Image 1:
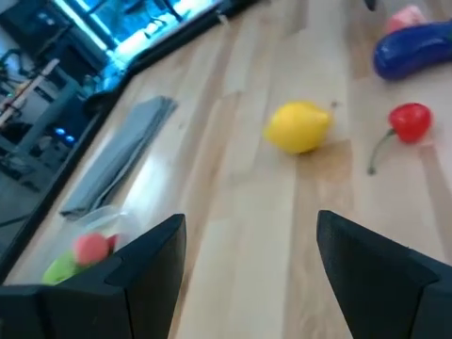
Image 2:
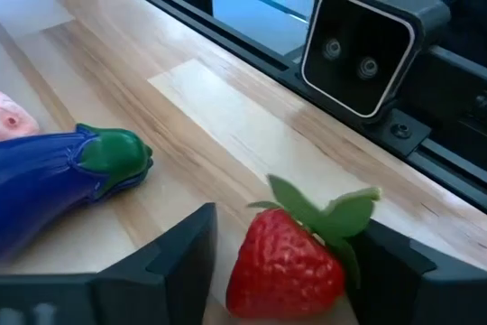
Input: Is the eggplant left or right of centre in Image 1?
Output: right
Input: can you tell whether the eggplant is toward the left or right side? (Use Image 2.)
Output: left
